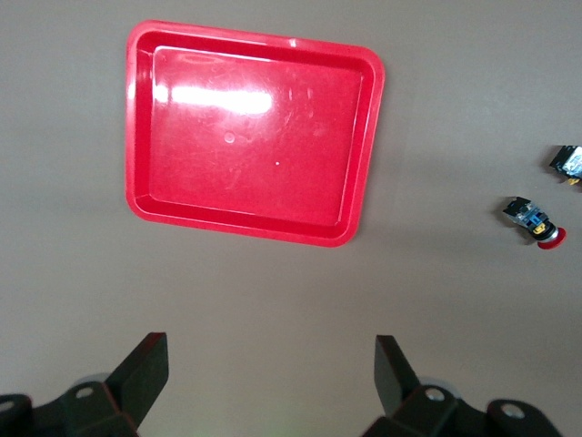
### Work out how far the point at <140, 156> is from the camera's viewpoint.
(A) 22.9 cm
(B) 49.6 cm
(B) 49.6 cm

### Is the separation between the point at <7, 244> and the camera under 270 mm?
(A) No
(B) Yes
(A) No

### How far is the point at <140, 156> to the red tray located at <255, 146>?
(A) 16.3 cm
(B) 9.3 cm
(A) 16.3 cm

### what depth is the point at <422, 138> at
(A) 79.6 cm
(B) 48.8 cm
(B) 48.8 cm

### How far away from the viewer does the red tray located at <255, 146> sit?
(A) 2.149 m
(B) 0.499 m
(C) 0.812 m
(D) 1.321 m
(B) 0.499 m

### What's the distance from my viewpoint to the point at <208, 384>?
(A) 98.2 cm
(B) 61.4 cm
(B) 61.4 cm

